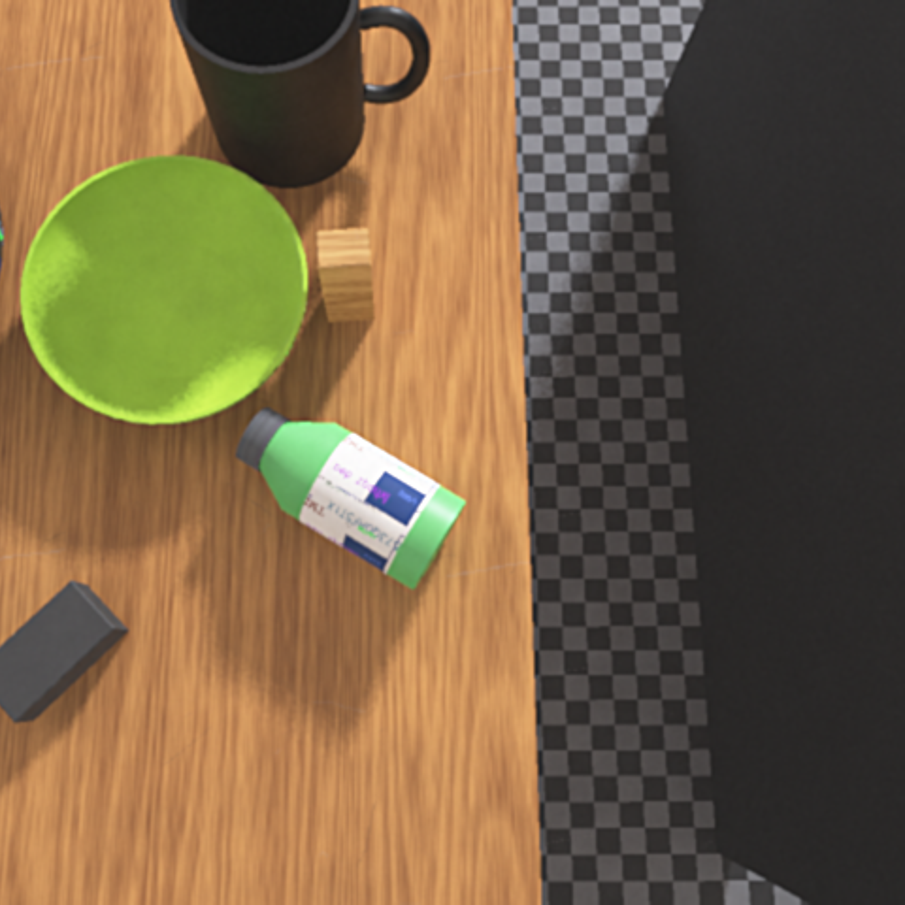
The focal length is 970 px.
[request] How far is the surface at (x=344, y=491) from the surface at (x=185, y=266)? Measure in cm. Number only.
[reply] 16.8
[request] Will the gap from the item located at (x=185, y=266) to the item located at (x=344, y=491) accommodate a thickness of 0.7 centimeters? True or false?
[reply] True
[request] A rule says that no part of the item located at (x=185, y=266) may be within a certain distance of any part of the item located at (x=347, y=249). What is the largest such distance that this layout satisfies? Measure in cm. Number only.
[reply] 0.7
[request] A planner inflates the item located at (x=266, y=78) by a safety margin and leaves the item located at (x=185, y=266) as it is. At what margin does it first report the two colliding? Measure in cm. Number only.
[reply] 1.3
